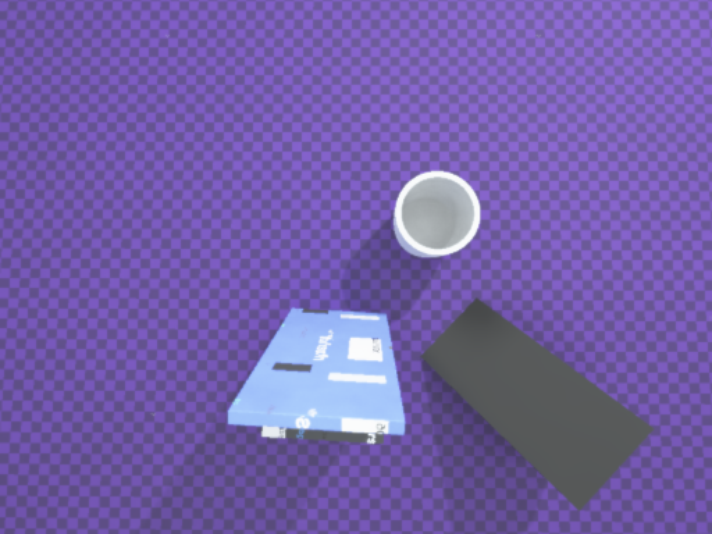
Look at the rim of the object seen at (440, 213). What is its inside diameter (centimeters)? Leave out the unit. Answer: 5.2
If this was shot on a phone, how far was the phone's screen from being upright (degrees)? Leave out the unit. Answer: 86
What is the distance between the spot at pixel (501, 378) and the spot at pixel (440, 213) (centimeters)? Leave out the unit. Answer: 13.9
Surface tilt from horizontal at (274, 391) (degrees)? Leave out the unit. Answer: 76
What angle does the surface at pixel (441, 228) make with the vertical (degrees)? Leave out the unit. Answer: 90
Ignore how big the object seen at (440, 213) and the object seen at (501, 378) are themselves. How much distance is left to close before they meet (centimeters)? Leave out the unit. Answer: 4.7
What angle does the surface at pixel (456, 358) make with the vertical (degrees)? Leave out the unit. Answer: 52
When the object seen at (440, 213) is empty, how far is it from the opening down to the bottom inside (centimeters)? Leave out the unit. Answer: 5.2
